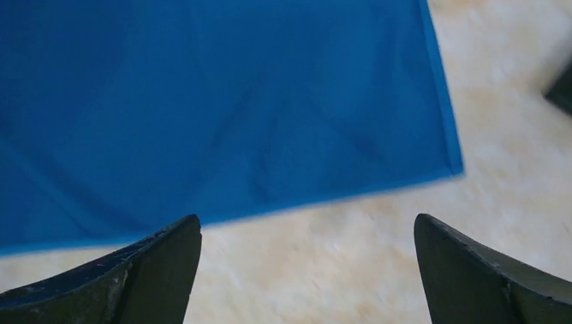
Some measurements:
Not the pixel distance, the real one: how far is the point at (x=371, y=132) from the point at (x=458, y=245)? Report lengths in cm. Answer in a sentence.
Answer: The 3D distance between the point at (x=371, y=132) and the point at (x=458, y=245) comes to 17.6 centimetres.
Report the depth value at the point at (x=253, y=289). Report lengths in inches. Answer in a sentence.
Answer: The camera sees the point at (x=253, y=289) at a depth of 11.7 inches.
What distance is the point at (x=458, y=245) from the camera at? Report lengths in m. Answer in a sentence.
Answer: The camera sees the point at (x=458, y=245) at a depth of 0.103 metres.
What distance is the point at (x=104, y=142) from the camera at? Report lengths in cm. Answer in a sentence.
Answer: The depth of the point at (x=104, y=142) is 34.0 centimetres.
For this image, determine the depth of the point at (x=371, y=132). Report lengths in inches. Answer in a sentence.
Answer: The depth of the point at (x=371, y=132) is 10.7 inches.
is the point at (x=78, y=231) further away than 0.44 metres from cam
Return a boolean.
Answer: false
